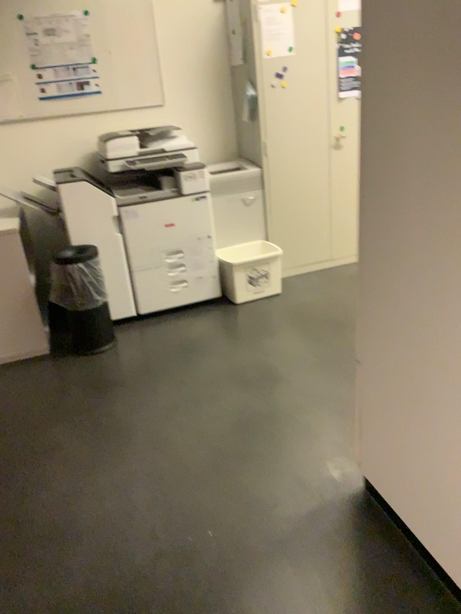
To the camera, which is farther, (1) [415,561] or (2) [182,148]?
(2) [182,148]

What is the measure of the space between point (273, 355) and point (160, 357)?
64 cm

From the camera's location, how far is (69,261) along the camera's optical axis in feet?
9.36

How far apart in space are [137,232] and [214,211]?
528 millimetres

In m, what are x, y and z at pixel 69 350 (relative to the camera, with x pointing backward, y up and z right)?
(-3.12, -0.30, -0.97)

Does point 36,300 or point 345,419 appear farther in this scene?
point 36,300

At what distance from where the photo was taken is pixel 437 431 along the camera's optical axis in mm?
1324

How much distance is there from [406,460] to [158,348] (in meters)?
1.80

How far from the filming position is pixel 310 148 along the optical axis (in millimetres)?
3512

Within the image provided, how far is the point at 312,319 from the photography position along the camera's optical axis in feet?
10.3

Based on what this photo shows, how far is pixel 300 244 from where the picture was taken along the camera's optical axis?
3.74 meters

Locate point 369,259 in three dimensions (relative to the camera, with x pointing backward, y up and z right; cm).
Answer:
(-149, 12, 41)

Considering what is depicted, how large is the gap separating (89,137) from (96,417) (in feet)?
6.64

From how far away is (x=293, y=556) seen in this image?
1.62m

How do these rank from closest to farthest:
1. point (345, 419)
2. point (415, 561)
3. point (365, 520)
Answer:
point (415, 561), point (365, 520), point (345, 419)

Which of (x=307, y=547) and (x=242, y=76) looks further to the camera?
(x=242, y=76)

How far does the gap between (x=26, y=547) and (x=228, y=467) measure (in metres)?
0.76

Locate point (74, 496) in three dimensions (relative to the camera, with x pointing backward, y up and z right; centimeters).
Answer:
(-196, -75, -59)

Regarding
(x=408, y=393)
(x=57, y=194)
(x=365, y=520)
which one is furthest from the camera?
(x=57, y=194)

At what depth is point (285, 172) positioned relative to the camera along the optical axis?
3.50 metres

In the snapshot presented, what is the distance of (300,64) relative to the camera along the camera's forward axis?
328 centimetres

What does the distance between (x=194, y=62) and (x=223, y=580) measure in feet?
10.6

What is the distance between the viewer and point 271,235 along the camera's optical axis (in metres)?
3.64
